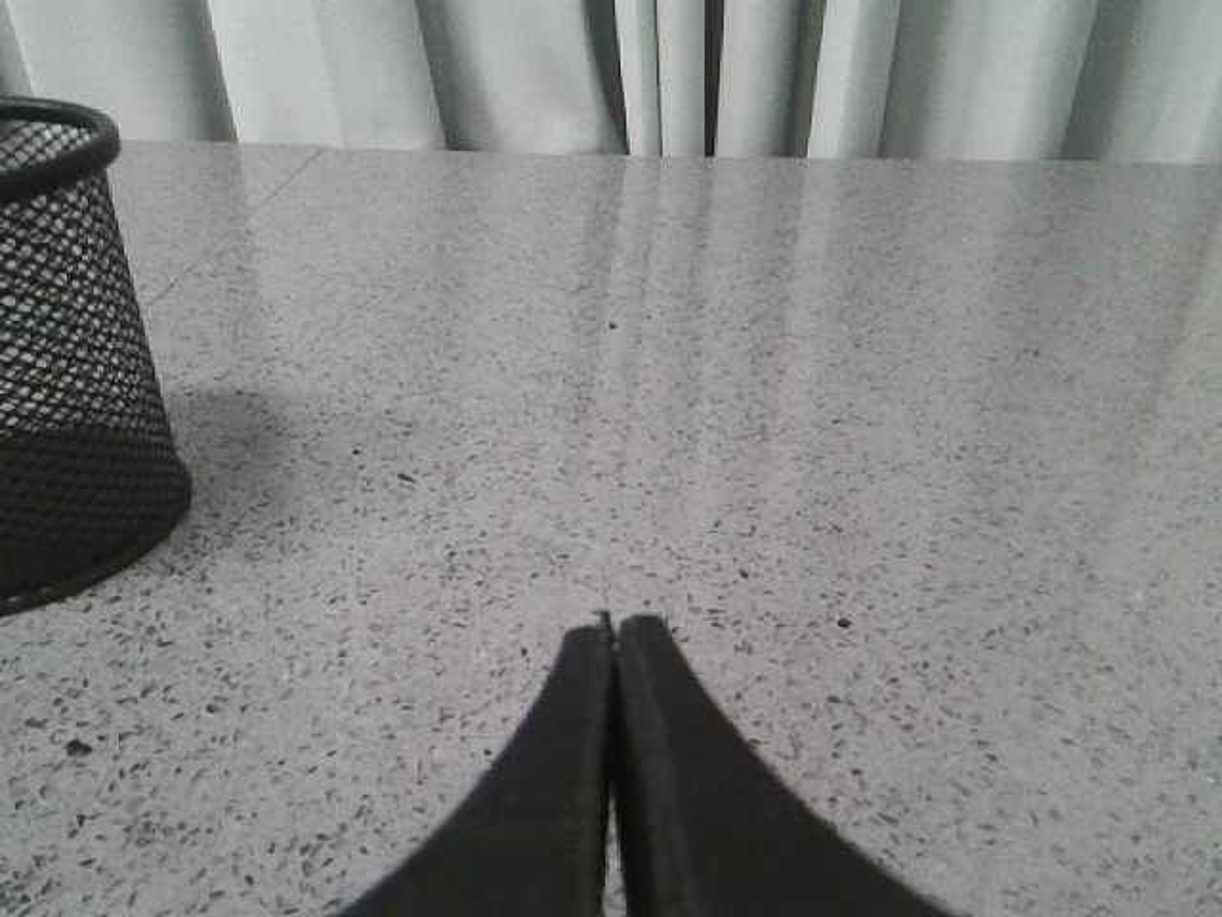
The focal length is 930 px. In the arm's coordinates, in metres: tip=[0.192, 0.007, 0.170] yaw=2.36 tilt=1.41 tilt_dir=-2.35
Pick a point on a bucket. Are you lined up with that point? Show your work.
Bucket: pixel (67, 363)
Where the gripper would land if it went straight down: below the image
Gap right in the image ≈ -0.120 m
Gap up in the image ≈ 0.105 m
Image right, in the arm's axes = (cos(yaw), sin(yaw)) = (cos(2.36), sin(2.36)) = (-0.710, 0.704)
Image up, in the arm's axes = (-sin(yaw), cos(yaw)) = (-0.704, -0.710)
Move = gap right · image right + gap up · image up = -0.120 · (-0.710, 0.704) + 0.105 · (-0.704, -0.710) = (0.011, -0.159) m
New position = tip + move = (0.192, 0.007) + (0.011, -0.159) = (0.203, -0.152) m
Length of the move = √(0.011² + (-0.159)²) = 0.159 m
Lined up (within 0.02 m)? 0.159 ≥ 0.02, so no
